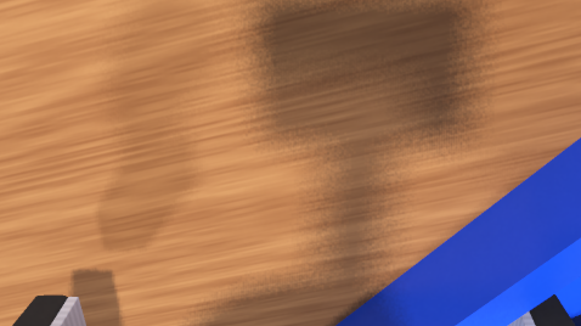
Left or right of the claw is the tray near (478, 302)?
right
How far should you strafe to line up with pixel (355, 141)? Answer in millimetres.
right by 14 mm
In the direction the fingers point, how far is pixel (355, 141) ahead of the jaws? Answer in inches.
roughly 0.7 in
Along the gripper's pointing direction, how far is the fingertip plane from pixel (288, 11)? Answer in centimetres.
roughly 1.9 cm
